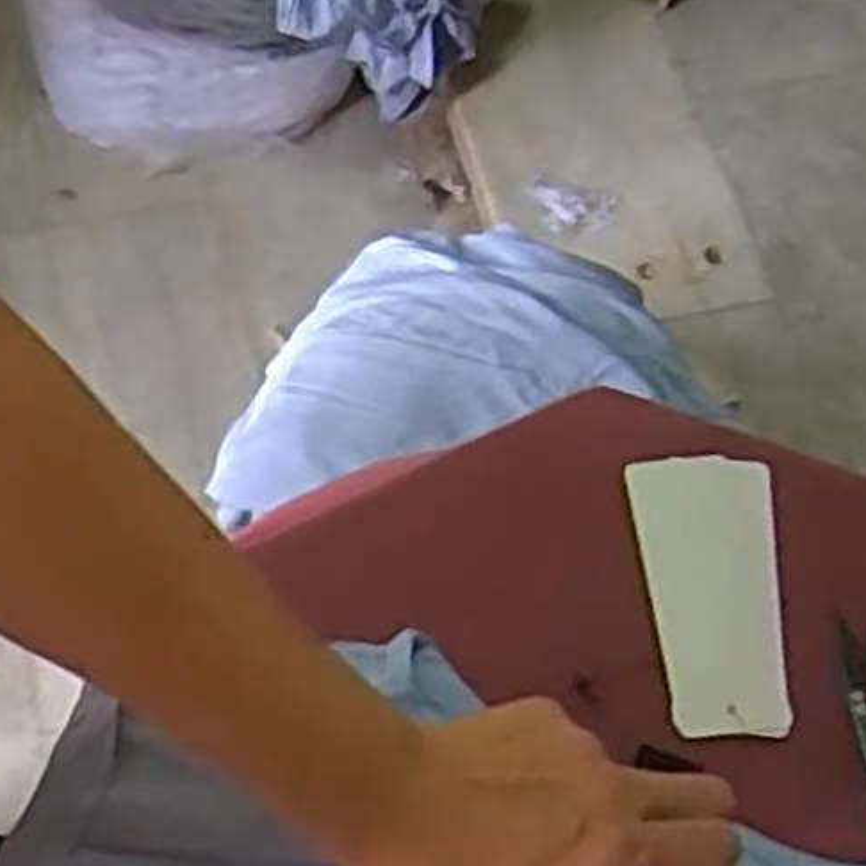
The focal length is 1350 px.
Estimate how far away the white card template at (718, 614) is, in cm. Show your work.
Edge pixels: (696, 456), (720, 739)
Physical size: about 11.8 cm
Size in the image = sqrt((720 - 696)^2 + (739 - 456)^2) = 284 px
Distance = focal length * physical size / size in the image = 1350 * 11.8 / 284 = 56.1 cm
